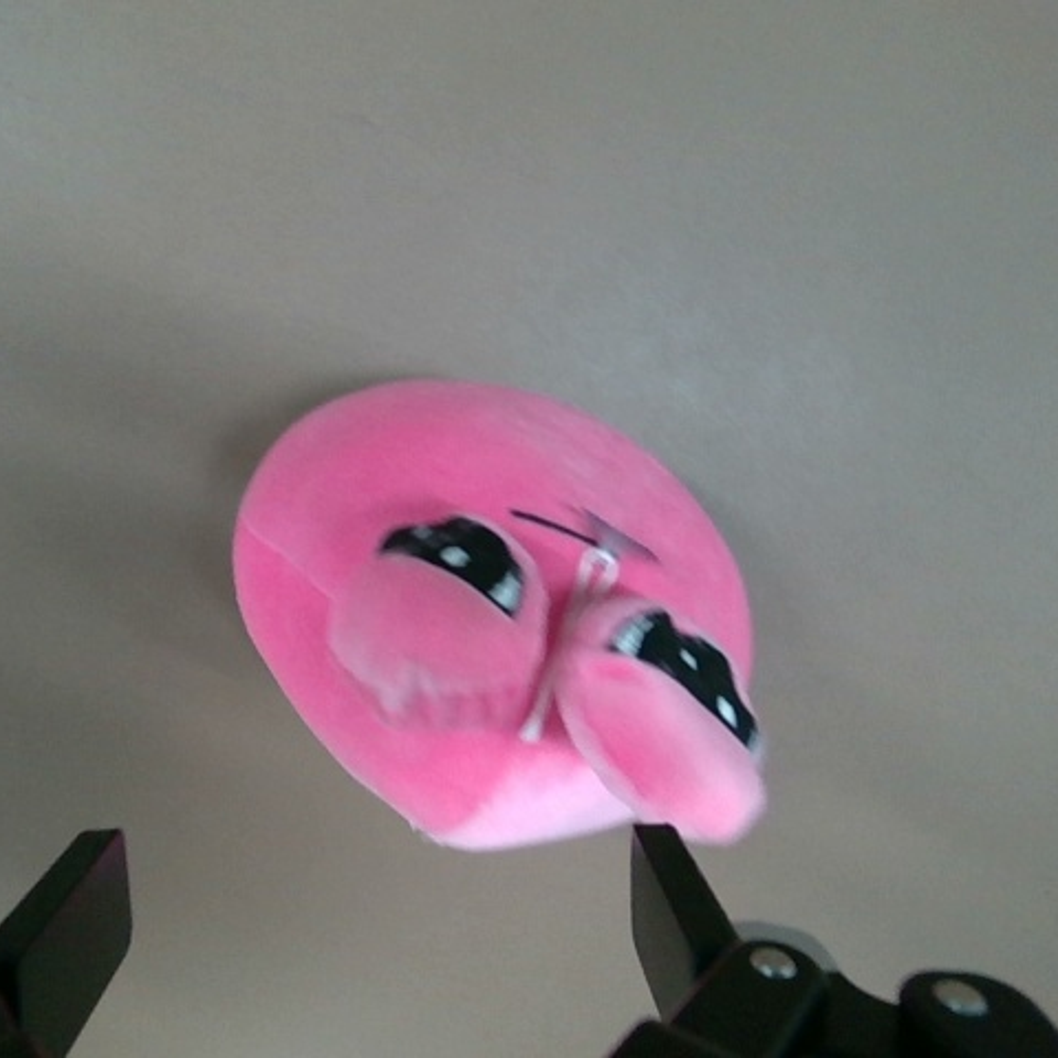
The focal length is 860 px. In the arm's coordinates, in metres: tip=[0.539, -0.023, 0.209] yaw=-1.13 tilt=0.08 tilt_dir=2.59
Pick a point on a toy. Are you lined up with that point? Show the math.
Toy: at (488, 596)
Spot straight below the gripper: (438, 590)
Error right in the picture ≈ 0.020 m
Error up in the picture ≈ 0.040 m
Picture right, in the arm's axes = (cos(yaw), sin(yaw)) = (cos(-1.13), sin(-1.13)) = (0.427, -0.904)
Picture up, in the arm's axes = (-sin(yaw), cos(yaw)) = (0.904, 0.427)
Move = error right × picture right + error up × picture up = 0.020 × (0.427, -0.904) + 0.040 × (0.904, 0.427) = (0.045, -0.001) m
New position = tip + move = (0.539, -0.023) + (0.045, -0.001) = (0.584, -0.024) m
Distance to move = √(0.045² + (-0.001)²) = 0.045 m
Lined up (within 0.02 m)? 0.045 ≥ 0.02, so no
